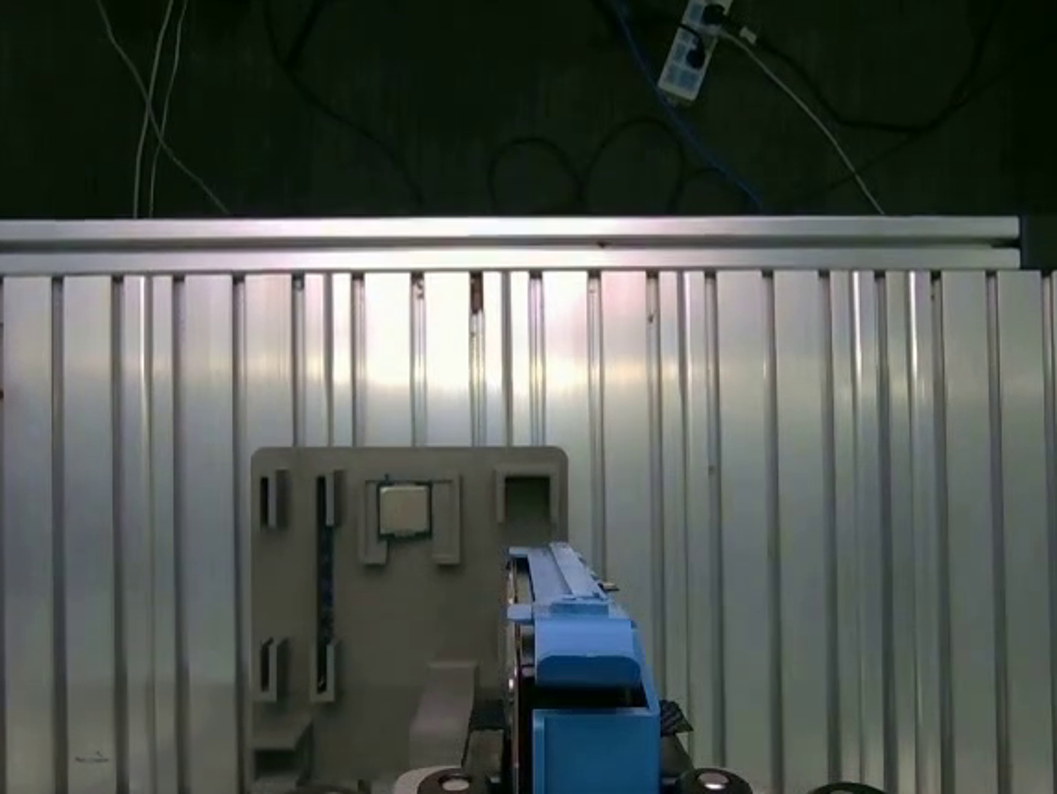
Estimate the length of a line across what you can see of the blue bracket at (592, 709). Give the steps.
Actual span ~ 2.1 cm
Edge pixels: (531, 716), (658, 703)
Span in the image = sqrt((658 - 531)**2 + (716 - 703)**2) = 128 px
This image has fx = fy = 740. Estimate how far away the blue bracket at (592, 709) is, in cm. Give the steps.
Depth = focal length * actual span / span in the image = 740 * 2.1 / 128 = 12.1 cm
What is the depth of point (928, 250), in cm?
50.5
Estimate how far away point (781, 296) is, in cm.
50.4
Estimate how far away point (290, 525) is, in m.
0.48
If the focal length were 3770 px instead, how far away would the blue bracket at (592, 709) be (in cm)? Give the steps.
Depth = focal length * actual span / span in the image = 3770 * 2.1 / 128 = 61.9 cm
